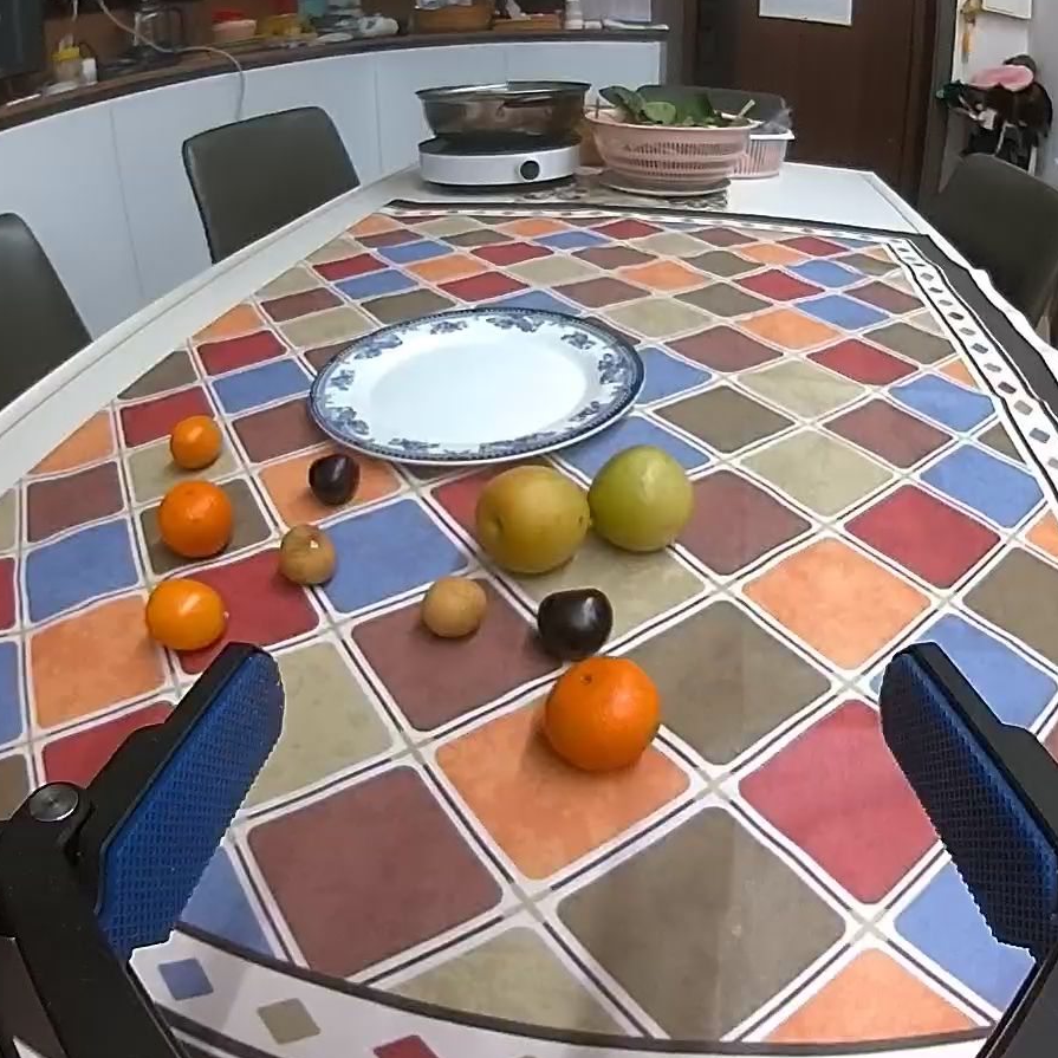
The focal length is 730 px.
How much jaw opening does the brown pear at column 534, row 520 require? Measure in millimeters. 52 mm
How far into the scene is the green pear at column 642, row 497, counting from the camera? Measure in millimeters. 321 mm
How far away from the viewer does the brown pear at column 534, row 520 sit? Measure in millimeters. 306 mm
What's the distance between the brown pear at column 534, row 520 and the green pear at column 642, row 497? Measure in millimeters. 49 mm
